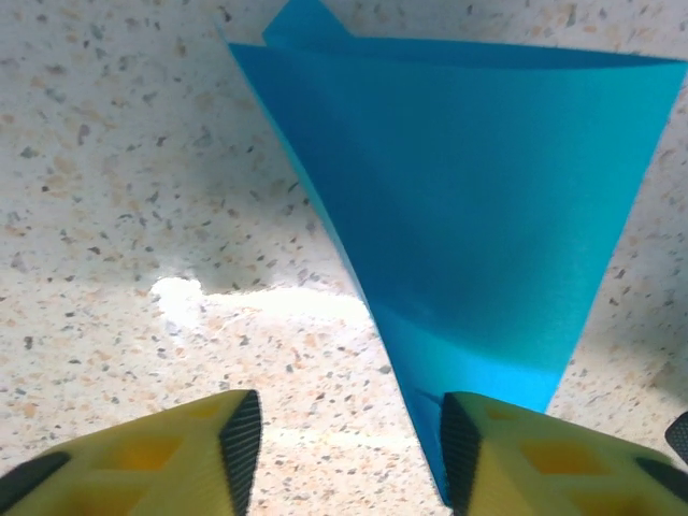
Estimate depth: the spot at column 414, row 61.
3.9 in.
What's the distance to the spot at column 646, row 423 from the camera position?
6.4 in.
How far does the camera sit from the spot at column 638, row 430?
6.5 in.
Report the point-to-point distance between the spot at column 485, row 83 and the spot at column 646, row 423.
5.9 in.
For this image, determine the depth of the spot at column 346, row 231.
4.5 in.
